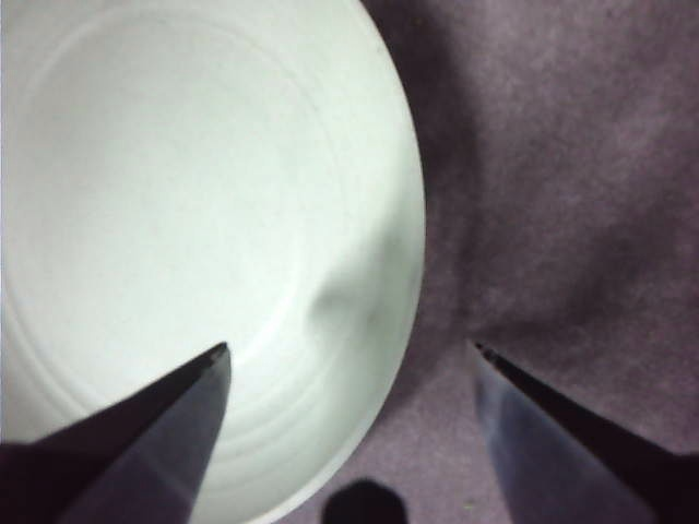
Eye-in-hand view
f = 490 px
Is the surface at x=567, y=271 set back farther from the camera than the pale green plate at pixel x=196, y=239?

no

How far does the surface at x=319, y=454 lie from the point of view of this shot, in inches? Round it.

5 in

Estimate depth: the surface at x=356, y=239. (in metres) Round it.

0.14 m

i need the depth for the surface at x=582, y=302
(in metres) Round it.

0.13 m

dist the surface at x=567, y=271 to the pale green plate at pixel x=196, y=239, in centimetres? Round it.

12 cm

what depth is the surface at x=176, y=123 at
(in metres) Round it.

0.16 m

